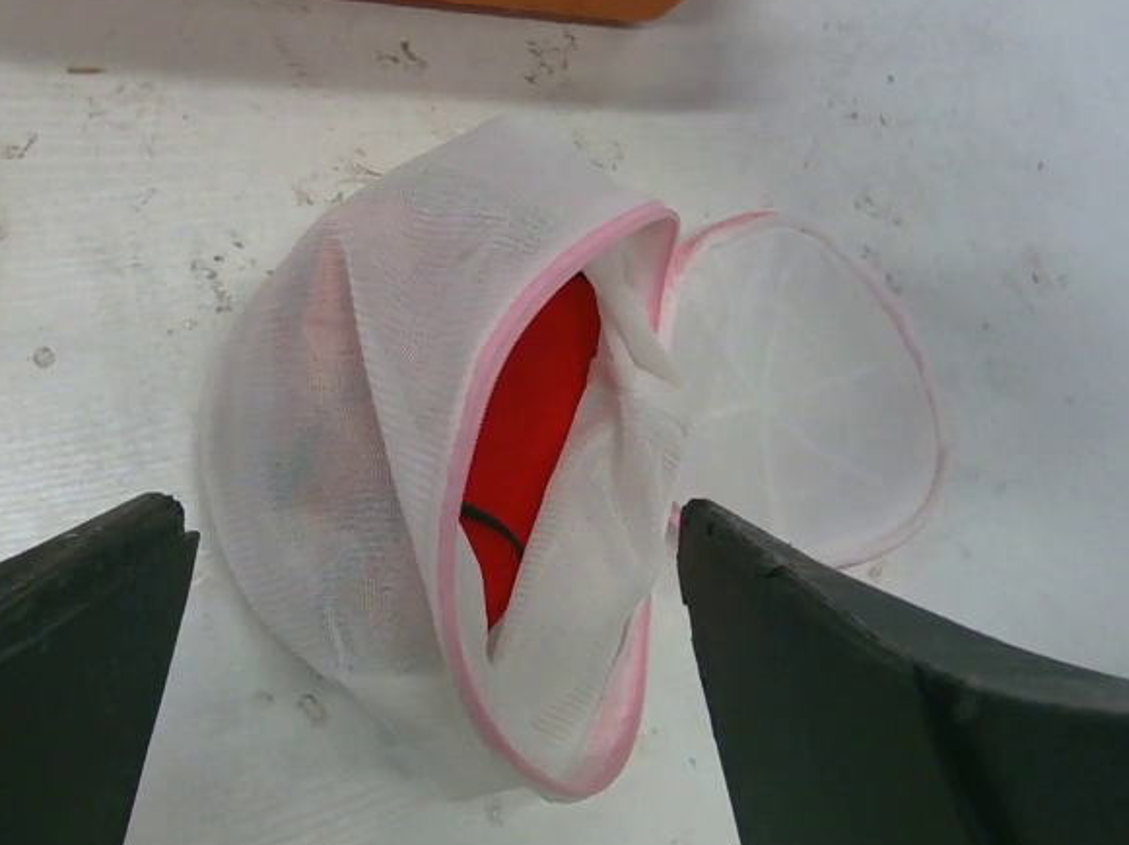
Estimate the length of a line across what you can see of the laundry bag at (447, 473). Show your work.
Actual size ~ 17.1 cm
Edge pixels: (378, 715), (546, 129)
Size in the image = sqrt((546 - 378)**2 + (715 - 129)**2) = 610 px
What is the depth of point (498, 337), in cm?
18.5
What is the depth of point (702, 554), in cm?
13.4
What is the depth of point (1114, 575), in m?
0.406
